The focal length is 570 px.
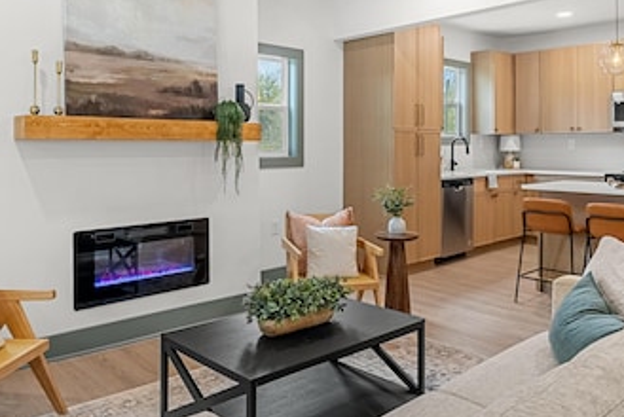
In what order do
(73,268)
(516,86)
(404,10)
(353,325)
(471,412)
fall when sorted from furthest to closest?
(516,86)
(404,10)
(73,268)
(353,325)
(471,412)

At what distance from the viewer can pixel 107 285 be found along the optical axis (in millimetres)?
3766

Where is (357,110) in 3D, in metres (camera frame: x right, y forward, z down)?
(0.47, 5.87, -1.04)

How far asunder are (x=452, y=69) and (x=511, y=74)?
1.00 metres

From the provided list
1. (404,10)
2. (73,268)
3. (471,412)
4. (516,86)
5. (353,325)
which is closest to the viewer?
(471,412)

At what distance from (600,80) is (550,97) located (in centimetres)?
64

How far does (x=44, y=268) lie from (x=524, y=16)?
5.79m

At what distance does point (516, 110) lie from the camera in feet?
25.7

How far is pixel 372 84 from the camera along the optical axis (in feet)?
18.7

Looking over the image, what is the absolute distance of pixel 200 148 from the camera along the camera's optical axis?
418 centimetres

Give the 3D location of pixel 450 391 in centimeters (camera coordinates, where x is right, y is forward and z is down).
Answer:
(51, 220, 66)

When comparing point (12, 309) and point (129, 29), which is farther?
point (129, 29)

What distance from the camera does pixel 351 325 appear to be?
276 centimetres

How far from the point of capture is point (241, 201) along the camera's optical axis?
14.6 ft

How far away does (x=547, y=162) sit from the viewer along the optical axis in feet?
26.0

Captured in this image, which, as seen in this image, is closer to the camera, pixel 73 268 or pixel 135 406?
pixel 135 406

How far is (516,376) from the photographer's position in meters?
2.28

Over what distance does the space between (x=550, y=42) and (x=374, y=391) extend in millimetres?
6368

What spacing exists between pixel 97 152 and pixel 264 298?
177 centimetres

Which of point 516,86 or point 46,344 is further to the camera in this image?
point 516,86

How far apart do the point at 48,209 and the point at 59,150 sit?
1.19ft

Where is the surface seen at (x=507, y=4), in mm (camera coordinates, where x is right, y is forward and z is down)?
(1536, 4345, -1613)

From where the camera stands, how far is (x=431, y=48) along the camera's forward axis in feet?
19.0
